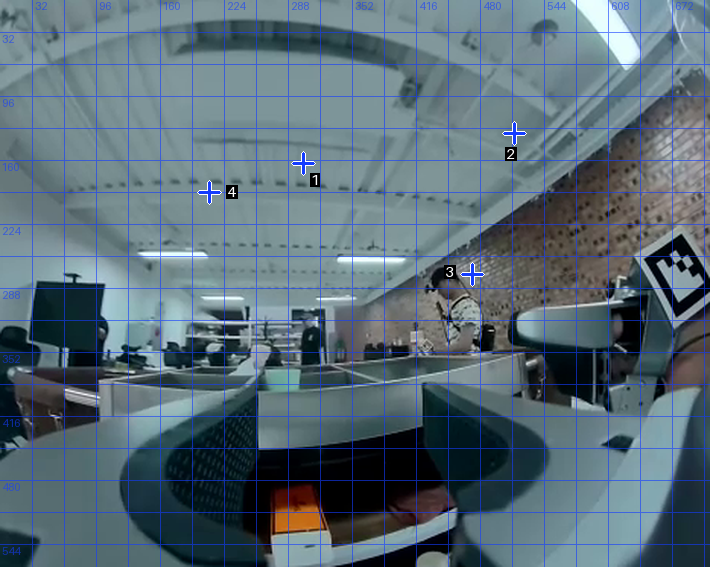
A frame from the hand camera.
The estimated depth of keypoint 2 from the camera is 1.80 m.
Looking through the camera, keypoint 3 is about 3.45 m away.
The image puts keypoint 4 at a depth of 2.24 m.
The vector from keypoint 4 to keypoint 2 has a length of 3.37 m.
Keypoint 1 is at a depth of 2.20 m.
